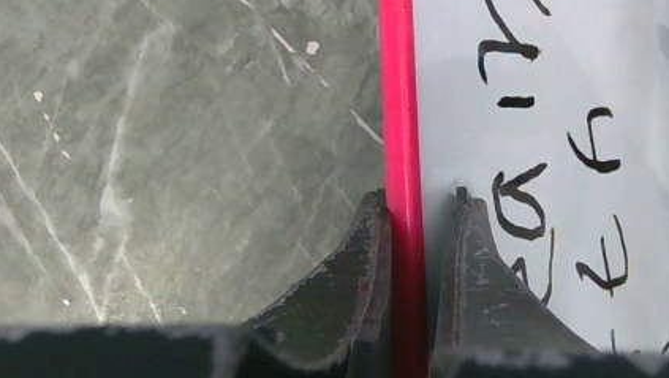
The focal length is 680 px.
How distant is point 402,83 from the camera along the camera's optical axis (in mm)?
131

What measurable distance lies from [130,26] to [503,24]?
229 mm

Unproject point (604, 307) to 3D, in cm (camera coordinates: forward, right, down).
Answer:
(21.6, 8.9, 3.9)

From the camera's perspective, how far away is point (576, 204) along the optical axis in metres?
0.20

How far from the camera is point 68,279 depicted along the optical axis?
339 millimetres

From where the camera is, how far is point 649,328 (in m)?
0.25

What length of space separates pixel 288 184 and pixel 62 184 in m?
0.10

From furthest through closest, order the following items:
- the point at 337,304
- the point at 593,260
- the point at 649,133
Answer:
the point at 649,133 → the point at 593,260 → the point at 337,304

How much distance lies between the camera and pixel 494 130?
160 millimetres

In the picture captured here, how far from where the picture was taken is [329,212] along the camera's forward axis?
0.35 metres

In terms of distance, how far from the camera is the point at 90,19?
344 mm

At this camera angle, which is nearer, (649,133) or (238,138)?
(649,133)

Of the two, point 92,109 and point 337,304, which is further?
point 92,109

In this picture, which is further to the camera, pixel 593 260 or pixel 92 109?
pixel 92 109

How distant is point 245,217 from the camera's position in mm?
349

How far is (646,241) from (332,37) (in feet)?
0.62

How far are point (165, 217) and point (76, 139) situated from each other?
5.3 centimetres

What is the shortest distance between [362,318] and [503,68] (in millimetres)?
101

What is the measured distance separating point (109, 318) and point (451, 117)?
245mm

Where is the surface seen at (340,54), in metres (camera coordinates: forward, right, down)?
(0.357, 0.004, -0.070)

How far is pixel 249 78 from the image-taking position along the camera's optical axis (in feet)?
1.15

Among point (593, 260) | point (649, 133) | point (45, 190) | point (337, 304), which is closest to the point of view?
point (337, 304)

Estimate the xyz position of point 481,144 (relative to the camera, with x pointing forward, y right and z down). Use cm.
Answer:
(15.5, 3.4, -1.0)
